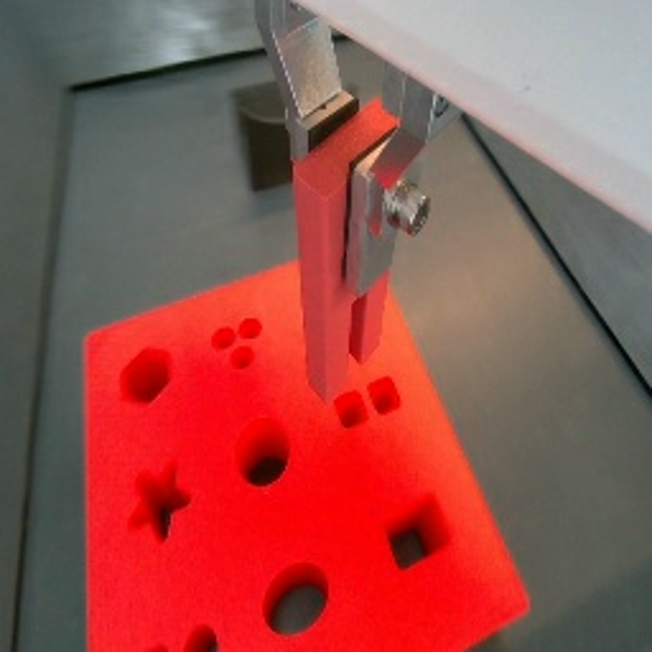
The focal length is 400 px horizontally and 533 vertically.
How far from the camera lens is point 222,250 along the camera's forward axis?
406 millimetres

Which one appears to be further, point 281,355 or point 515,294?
point 515,294

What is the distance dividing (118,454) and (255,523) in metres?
0.097

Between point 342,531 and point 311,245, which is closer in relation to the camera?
point 311,245

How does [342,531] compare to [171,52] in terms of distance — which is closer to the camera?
[342,531]

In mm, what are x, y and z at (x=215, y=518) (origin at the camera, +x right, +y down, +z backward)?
(-62, 85, -237)

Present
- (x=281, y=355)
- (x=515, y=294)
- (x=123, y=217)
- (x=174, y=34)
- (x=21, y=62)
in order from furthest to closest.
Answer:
1. (x=174, y=34)
2. (x=21, y=62)
3. (x=123, y=217)
4. (x=515, y=294)
5. (x=281, y=355)

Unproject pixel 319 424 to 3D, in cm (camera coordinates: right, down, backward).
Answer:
(0.1, 4.8, -26.6)

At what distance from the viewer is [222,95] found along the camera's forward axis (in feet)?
1.759

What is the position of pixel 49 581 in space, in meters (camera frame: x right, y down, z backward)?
(-0.181, 0.128, -0.266)

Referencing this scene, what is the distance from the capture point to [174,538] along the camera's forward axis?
0.760ft

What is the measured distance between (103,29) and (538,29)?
2.066 ft

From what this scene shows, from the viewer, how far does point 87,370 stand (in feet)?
0.927

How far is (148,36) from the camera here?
544mm

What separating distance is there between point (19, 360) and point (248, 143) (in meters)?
0.252

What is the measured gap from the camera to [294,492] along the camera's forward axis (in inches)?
9.63

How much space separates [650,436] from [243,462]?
321 millimetres

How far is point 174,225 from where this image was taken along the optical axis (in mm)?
422

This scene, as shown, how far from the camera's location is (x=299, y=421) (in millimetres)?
266

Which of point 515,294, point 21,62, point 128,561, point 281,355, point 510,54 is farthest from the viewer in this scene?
point 21,62

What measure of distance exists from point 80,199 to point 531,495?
490mm

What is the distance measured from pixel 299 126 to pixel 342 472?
17.3 centimetres

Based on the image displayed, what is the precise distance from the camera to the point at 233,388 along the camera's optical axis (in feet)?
0.909
